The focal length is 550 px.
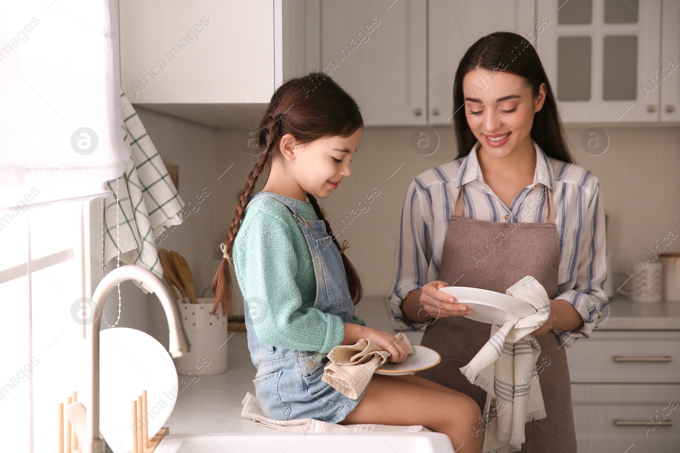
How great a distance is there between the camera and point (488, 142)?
1.19m

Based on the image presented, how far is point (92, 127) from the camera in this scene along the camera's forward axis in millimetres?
859

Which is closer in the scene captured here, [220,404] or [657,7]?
[220,404]

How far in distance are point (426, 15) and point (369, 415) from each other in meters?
1.67

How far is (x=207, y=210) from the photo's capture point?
2066 millimetres

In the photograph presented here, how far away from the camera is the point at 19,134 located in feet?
1.98

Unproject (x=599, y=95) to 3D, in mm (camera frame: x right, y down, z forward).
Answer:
(994, -502, 2121)

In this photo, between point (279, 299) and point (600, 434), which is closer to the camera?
point (279, 299)

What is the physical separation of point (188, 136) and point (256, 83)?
23.7 inches

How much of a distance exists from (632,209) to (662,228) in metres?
0.15

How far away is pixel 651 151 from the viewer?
2400 mm

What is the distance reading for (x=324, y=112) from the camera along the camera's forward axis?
934 mm

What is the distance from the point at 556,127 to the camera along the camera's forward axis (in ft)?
4.22

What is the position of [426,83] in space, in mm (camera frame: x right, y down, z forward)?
(329, -548, 2123)

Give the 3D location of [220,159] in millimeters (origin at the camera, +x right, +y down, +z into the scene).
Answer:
(-486, -274, 2260)

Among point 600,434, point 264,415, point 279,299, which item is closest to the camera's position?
point 279,299

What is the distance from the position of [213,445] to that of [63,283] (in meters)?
0.40

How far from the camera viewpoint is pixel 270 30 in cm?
121

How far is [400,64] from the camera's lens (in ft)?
6.96

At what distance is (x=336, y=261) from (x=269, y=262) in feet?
0.52

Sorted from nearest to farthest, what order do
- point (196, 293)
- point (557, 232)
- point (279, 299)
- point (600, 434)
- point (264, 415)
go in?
1. point (279, 299)
2. point (264, 415)
3. point (557, 232)
4. point (196, 293)
5. point (600, 434)

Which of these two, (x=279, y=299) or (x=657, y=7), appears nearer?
(x=279, y=299)

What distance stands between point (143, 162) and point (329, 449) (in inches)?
26.0
